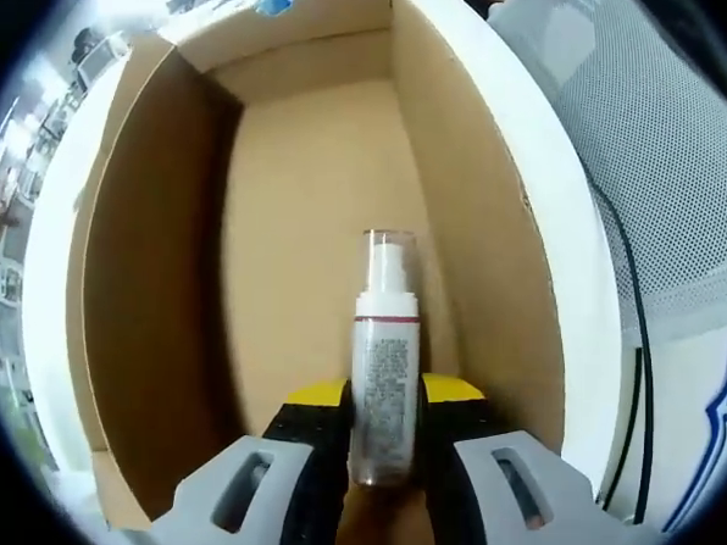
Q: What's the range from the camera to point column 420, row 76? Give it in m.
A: 0.098
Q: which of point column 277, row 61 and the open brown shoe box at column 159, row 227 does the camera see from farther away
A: point column 277, row 61
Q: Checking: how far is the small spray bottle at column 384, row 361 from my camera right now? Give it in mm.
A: 103
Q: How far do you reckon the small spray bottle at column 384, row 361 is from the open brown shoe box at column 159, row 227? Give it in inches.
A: 5.4
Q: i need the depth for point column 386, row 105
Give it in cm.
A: 16.3
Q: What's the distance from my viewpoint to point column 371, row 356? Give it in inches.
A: 4.1
